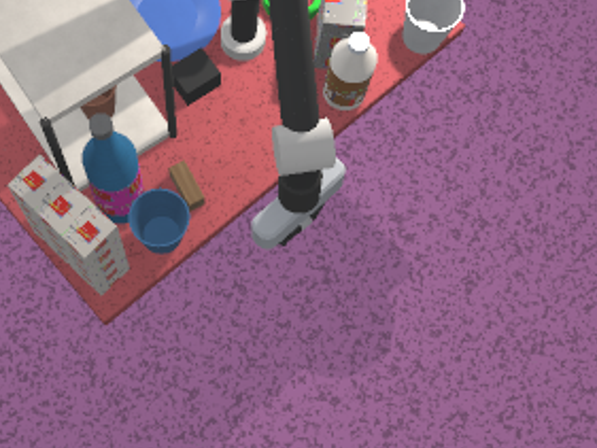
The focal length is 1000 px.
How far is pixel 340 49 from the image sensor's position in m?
1.483

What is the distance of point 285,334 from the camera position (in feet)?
8.020

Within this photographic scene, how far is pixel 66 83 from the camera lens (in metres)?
1.266

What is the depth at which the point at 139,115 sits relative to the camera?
1.553 meters

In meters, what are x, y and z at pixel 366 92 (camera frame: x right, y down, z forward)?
(0.105, -0.206, 1.589)

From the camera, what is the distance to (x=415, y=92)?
2667mm

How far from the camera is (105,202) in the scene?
142.5 centimetres

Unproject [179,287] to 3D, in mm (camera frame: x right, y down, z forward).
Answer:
(-294, 158, 2456)

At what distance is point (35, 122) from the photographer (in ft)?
5.038

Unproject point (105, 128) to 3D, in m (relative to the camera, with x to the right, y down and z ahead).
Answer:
(-0.243, -0.121, 1.239)

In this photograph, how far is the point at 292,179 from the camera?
1.153m

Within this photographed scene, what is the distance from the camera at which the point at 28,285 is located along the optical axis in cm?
242.4
